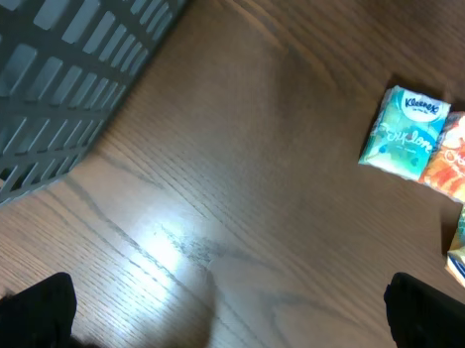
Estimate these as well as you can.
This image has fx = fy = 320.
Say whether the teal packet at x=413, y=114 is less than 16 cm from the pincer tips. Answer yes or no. no
